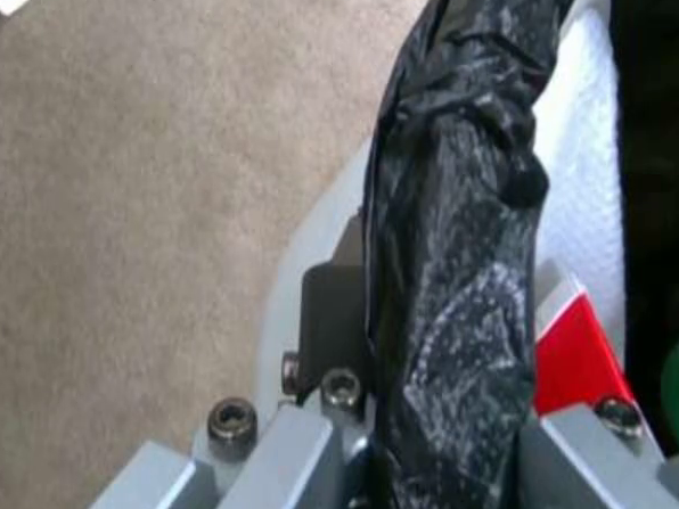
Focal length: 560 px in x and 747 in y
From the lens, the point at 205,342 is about 21 inches away.
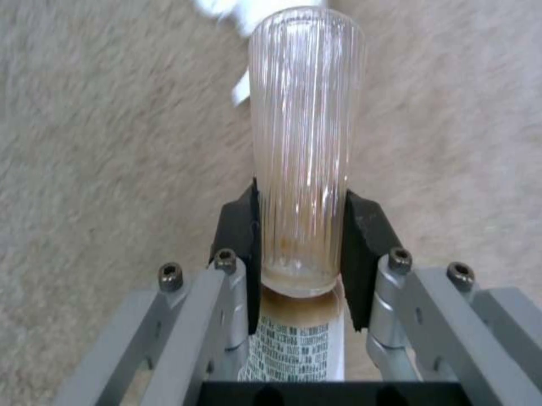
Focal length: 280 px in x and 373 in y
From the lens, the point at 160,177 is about 5 inches away.
